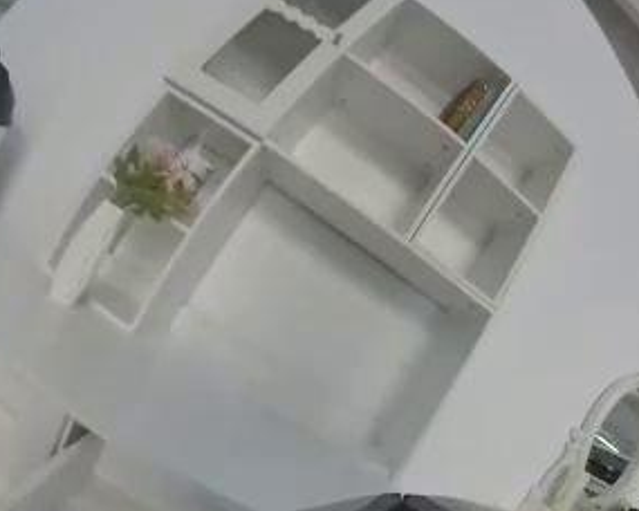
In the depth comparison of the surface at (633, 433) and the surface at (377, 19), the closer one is the surface at (377, 19).
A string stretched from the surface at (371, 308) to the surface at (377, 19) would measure 825 millimetres.
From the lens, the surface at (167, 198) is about 696 millimetres away.
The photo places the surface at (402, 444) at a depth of 787 millimetres.
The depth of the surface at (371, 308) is 1007 millimetres.
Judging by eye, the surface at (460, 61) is 985 millimetres from the camera.
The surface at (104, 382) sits 474 millimetres from the camera.
